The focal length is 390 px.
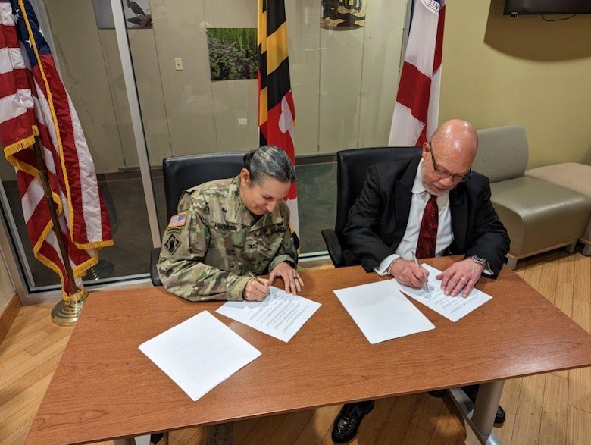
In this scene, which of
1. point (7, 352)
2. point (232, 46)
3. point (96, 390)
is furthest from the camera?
point (232, 46)

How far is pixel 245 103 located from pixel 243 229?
65.4 inches

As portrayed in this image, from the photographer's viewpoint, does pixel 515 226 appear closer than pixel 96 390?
No

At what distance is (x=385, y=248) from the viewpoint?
1.52m

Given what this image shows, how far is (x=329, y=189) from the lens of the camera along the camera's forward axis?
11.0 feet

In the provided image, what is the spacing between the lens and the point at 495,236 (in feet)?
5.17

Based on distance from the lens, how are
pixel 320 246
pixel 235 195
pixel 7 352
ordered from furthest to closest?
pixel 320 246
pixel 7 352
pixel 235 195

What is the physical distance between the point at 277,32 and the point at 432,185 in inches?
48.7

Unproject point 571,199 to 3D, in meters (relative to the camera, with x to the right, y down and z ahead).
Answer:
(1.94, -0.16, 2.75)

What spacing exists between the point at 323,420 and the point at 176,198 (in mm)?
1161

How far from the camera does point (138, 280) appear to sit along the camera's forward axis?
270cm

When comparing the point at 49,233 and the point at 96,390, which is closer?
the point at 96,390

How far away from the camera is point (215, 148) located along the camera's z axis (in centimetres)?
291

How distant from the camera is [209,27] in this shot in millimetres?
2506

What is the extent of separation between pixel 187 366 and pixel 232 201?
23.4 inches

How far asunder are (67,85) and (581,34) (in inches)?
150

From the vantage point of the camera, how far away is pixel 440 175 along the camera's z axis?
1458 millimetres

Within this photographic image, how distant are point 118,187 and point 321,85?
5.25 ft

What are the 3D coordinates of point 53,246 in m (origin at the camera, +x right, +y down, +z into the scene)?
(-1.36, 0.13, 2.20)

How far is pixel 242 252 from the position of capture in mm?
1485

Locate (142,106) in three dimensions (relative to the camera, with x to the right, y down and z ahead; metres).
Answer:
(-0.98, -0.75, 2.52)

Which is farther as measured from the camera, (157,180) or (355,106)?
(355,106)

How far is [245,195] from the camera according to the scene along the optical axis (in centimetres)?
135
